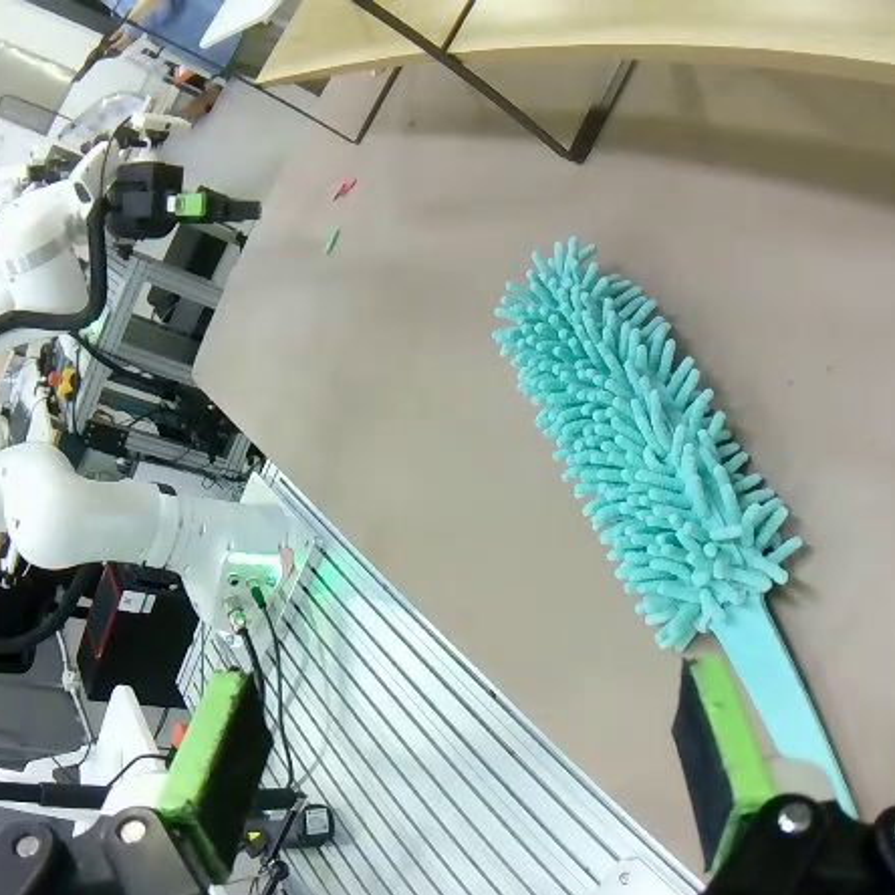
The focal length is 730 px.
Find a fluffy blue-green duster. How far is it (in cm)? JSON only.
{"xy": [688, 523], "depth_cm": 39.8}
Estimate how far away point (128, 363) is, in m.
2.166
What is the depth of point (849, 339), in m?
0.373
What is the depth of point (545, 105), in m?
0.611
